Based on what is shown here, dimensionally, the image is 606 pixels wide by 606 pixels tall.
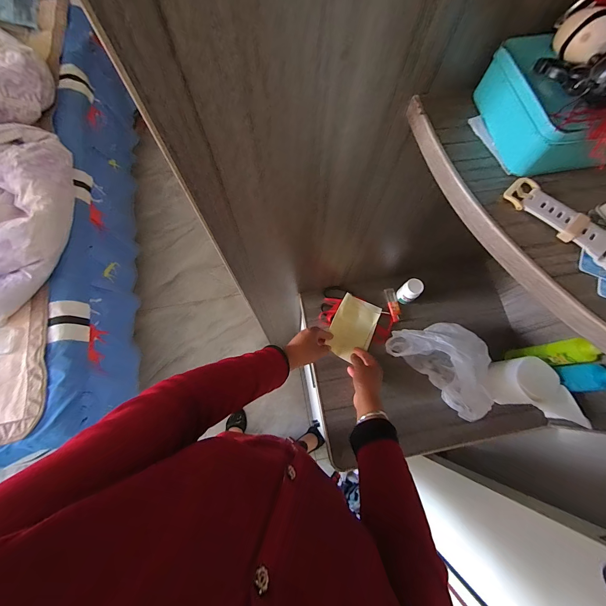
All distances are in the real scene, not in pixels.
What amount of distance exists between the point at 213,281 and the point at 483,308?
3.739 feet

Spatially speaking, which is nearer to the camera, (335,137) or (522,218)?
(522,218)

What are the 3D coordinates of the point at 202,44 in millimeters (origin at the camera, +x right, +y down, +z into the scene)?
(-63, -162, 184)

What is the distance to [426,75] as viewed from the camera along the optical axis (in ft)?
0.760

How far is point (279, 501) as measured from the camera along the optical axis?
0.853 feet

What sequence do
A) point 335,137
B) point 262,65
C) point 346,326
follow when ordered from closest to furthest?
point 262,65
point 335,137
point 346,326

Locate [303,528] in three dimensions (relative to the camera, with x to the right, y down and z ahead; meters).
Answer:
(0.001, 0.194, 0.254)

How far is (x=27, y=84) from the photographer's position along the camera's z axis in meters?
1.017

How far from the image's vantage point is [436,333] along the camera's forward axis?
1.904ft

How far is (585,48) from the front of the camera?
188 millimetres

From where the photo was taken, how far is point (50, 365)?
2.756ft

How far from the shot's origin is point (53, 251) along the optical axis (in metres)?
0.890

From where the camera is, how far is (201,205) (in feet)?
1.070

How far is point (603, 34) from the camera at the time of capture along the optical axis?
18.1 cm

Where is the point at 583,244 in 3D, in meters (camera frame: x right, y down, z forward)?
(0.194, -0.040, 0.203)

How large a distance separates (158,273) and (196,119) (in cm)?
138.1

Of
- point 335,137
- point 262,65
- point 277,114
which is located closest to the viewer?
point 262,65

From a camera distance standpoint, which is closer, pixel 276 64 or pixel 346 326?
pixel 276 64

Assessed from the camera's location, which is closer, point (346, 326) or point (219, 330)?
point (346, 326)

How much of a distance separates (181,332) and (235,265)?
103.4cm

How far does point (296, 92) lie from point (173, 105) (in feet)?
0.302

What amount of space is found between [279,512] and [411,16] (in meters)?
0.381

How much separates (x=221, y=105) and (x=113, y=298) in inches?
42.05
